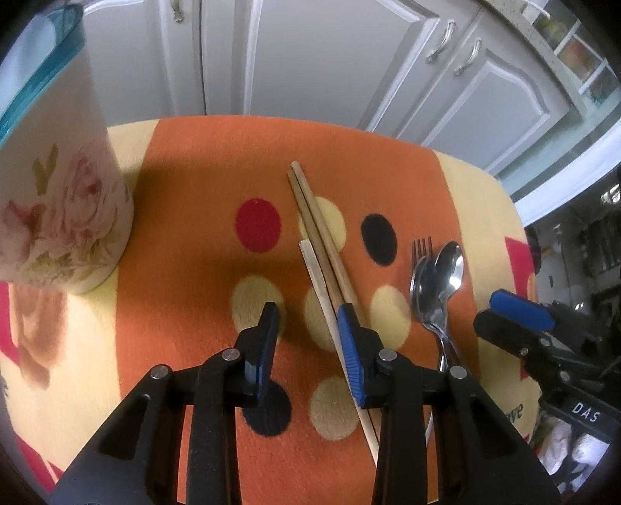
depth excess of point (414, 126) over point (224, 266) (centimetres): 34.4
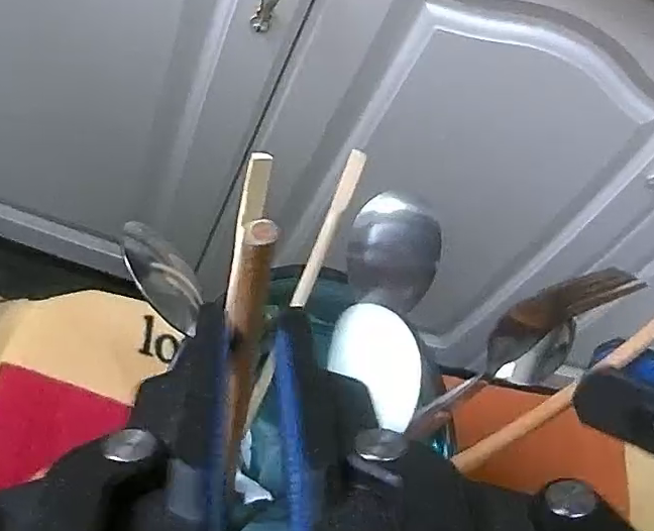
depth excess of point (18, 150) over point (8, 437) (centimetres): 36.8
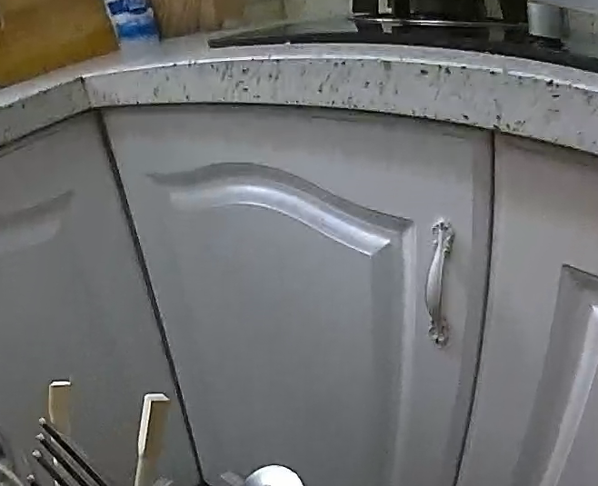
depth excess of point (86, 436) over point (467, 174) (centimetres): 30.3
